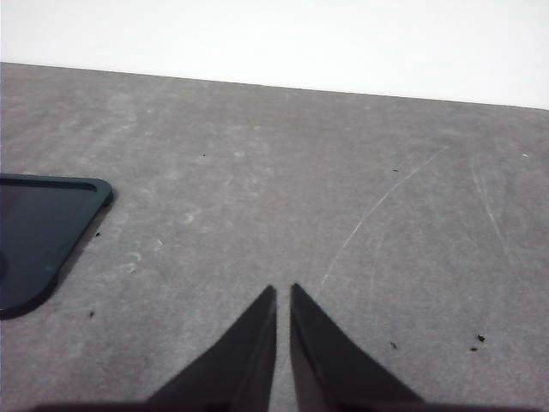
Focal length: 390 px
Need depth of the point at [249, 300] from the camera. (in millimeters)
Roughly 277 mm

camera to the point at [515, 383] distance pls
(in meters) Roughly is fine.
Roughly 0.24 m

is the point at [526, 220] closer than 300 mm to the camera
No

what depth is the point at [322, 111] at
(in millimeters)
Roughly 621 mm

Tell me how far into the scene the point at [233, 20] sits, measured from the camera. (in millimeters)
Roughly 650 mm

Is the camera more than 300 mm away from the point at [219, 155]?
Yes

